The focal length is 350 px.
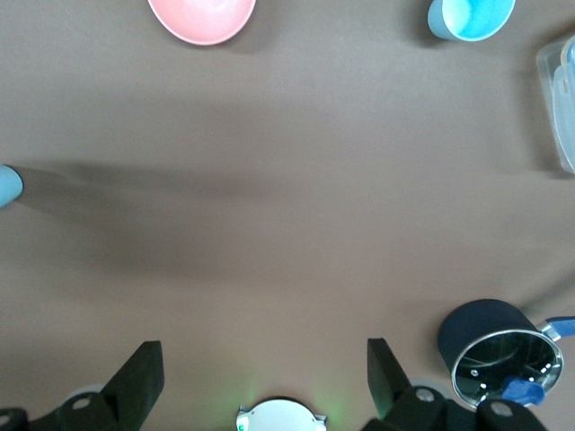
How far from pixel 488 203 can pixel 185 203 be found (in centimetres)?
47.8

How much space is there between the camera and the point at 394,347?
65.2 cm

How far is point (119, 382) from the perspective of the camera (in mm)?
115

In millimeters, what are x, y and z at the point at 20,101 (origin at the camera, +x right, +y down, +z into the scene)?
(-397, -170, 507)

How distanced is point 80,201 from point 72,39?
241 mm

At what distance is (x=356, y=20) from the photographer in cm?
45.4

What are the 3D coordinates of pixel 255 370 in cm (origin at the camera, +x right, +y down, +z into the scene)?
(-6.7, 30.3, 68.3)

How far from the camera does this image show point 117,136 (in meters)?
0.522

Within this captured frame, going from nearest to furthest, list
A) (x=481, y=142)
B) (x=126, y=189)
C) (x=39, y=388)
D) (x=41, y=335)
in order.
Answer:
(x=481, y=142) → (x=126, y=189) → (x=41, y=335) → (x=39, y=388)

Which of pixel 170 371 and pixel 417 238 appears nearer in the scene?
pixel 417 238

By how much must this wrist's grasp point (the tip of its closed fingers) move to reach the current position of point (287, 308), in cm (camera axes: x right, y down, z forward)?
(0.8, 10.5, 46.2)

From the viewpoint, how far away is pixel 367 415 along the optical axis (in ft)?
2.361

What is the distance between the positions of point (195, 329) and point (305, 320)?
20.8cm

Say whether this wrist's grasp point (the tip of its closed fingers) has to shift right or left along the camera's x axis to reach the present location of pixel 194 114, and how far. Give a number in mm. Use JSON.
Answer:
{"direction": "left", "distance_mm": 128}

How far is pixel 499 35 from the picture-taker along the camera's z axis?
1.494ft

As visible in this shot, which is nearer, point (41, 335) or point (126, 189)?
point (126, 189)

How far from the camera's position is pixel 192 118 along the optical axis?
0.509 meters

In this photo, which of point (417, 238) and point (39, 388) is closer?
point (417, 238)

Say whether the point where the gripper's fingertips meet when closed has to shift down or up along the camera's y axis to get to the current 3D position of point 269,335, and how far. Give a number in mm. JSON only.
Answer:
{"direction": "down", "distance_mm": 162}

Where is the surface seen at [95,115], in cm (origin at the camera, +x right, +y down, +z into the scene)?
(-28.8, -15.1, 51.2)

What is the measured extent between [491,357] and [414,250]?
10.13 inches

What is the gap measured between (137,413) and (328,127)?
446 millimetres

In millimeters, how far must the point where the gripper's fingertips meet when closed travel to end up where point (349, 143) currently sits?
401

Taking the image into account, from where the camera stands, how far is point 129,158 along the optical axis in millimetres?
534

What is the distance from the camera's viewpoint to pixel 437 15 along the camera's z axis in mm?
413

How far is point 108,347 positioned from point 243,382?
0.275 meters

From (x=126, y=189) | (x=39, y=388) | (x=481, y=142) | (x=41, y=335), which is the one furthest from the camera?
(x=39, y=388)
